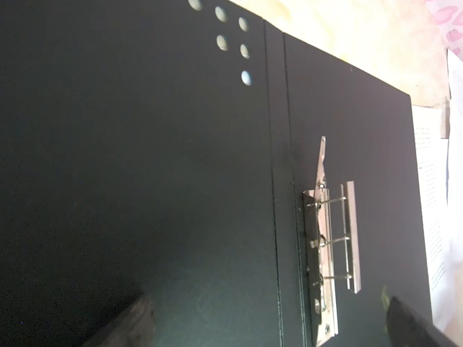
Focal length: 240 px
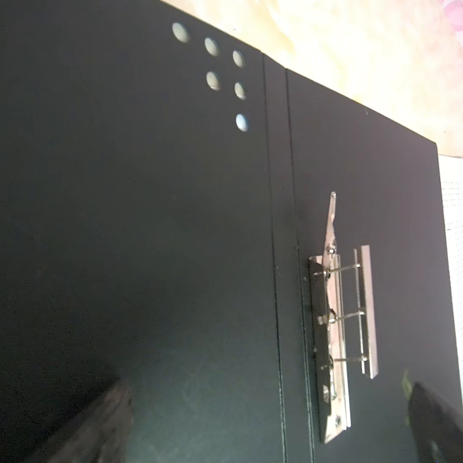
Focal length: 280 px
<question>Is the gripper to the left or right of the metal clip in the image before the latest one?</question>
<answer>Left.</answer>
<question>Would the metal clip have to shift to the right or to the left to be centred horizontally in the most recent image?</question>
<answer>Left.</answer>
